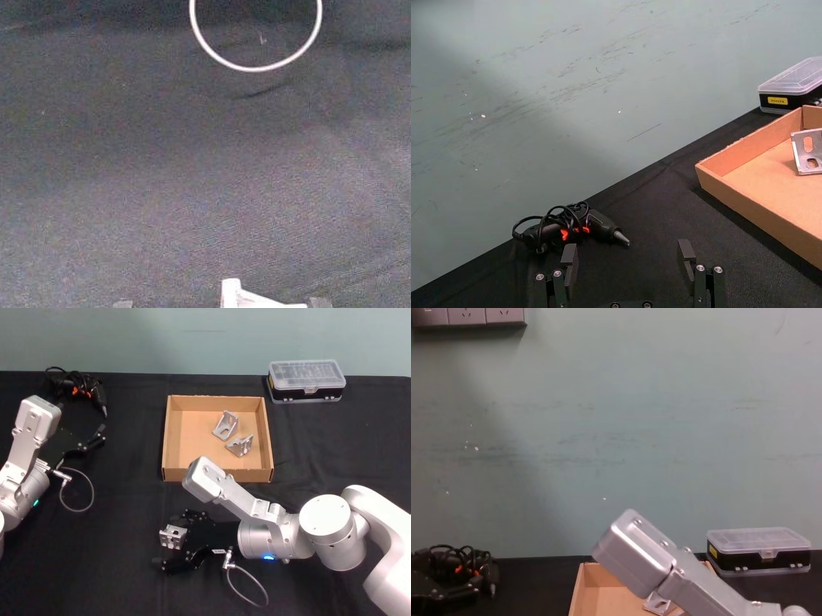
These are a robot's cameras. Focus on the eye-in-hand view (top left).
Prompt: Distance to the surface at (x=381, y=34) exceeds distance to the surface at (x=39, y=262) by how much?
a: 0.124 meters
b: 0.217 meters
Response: a

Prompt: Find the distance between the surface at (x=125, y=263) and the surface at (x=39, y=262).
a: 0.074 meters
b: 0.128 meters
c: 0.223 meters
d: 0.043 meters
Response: d

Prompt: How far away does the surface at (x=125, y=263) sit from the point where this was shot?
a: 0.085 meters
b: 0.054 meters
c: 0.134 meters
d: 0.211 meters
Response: d

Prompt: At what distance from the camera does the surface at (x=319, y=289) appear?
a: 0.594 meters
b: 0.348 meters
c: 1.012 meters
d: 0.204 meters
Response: d

